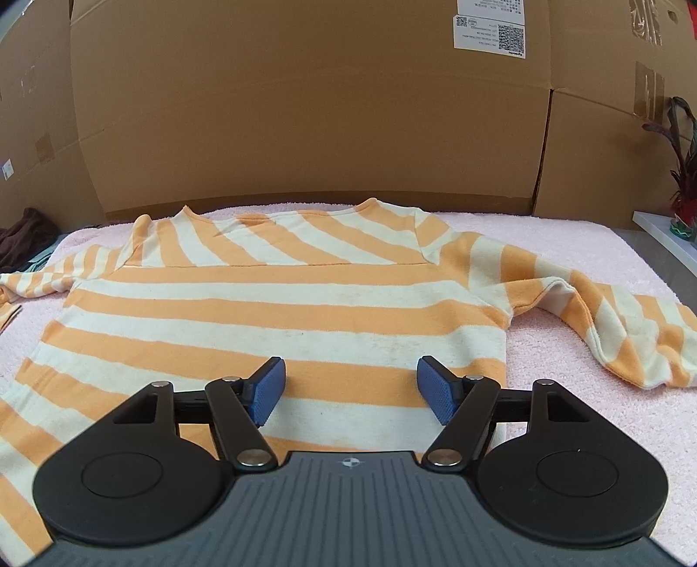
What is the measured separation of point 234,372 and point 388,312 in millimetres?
93

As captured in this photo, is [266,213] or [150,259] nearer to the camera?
[150,259]

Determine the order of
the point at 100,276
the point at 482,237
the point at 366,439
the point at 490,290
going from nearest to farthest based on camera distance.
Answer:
the point at 366,439 < the point at 490,290 < the point at 482,237 < the point at 100,276

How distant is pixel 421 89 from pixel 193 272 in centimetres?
27.7

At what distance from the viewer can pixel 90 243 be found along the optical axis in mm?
362

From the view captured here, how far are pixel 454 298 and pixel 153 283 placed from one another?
24.0 cm

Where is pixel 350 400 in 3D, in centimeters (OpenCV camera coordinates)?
(-0.2, 5.0, 13.8)

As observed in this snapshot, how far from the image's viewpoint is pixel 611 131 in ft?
0.862

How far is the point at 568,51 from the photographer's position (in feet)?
0.718

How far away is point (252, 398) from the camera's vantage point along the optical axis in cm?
9.4

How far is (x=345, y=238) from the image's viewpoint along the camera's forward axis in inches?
10.79

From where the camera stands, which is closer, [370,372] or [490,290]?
[370,372]

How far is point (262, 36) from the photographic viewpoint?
25.6 cm

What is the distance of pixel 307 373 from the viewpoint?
153 mm

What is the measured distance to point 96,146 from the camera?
343mm

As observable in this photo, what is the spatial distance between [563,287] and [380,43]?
275mm

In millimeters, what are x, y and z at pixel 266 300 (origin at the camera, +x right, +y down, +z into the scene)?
(-58, 9, 207)

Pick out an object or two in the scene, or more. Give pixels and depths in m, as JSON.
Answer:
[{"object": "pink towel", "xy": [566, 244], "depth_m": 0.259}, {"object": "cardboard wall", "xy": [305, 109], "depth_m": 0.305}, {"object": "orange-and-cream striped shirt", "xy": [279, 305], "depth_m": 0.199}]
